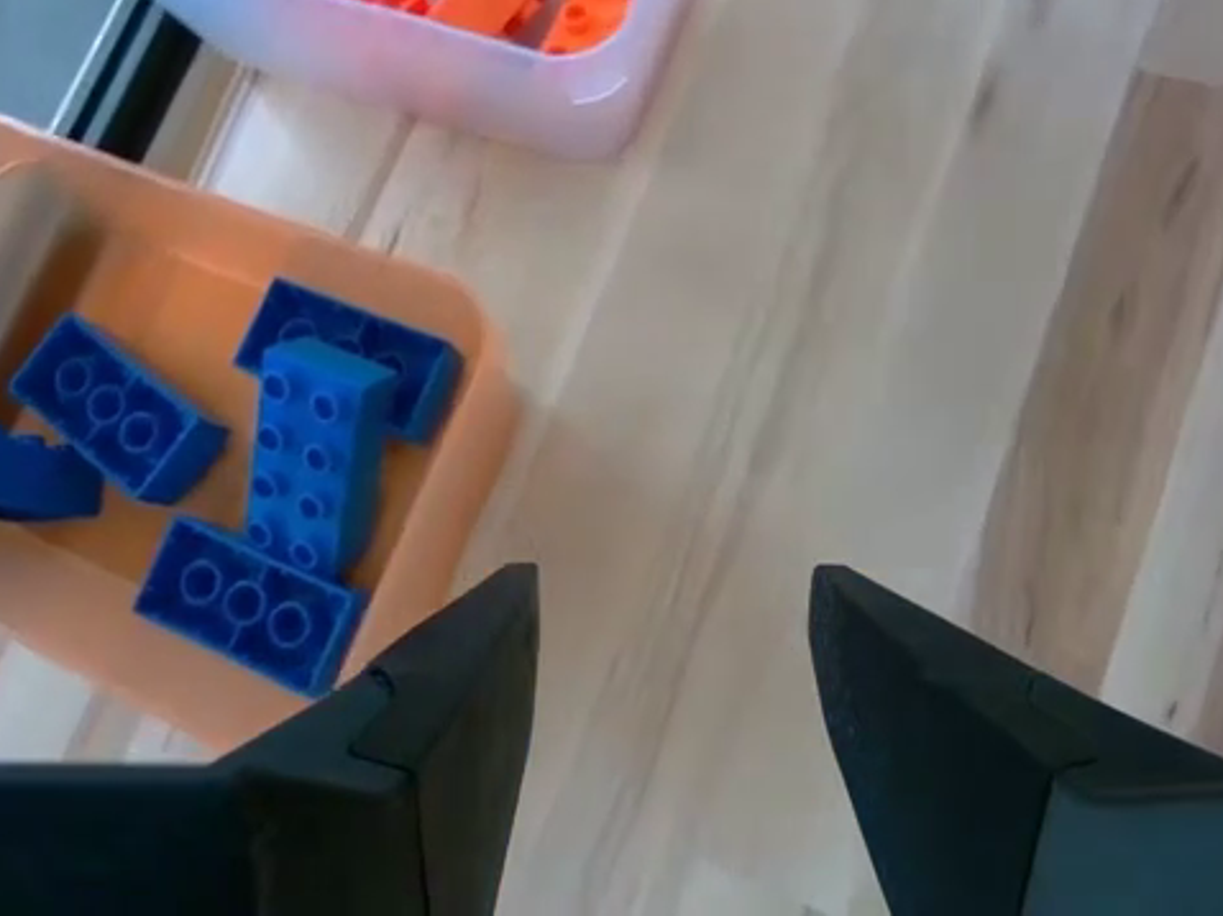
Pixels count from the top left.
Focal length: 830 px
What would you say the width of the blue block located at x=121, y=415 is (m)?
My estimate is 0.034 metres.

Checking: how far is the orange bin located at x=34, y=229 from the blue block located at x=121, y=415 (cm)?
Around 7.6 centimetres, point to point.

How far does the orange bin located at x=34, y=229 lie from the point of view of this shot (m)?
The depth is 0.276 metres.

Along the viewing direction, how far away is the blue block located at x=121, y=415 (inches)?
Estimated at 10.3 inches.

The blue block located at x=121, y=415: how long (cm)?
My estimate is 6.8 centimetres.

